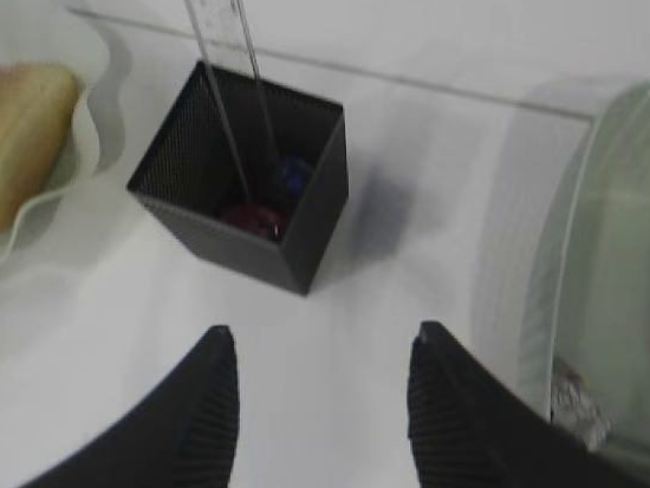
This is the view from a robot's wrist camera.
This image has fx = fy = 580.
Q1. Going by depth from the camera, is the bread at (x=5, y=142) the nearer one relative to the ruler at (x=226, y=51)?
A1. no

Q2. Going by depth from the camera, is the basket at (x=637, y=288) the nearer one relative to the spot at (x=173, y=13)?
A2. yes

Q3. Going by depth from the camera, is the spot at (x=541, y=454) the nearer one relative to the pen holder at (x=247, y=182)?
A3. yes

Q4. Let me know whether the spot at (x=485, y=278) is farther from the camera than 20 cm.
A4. yes

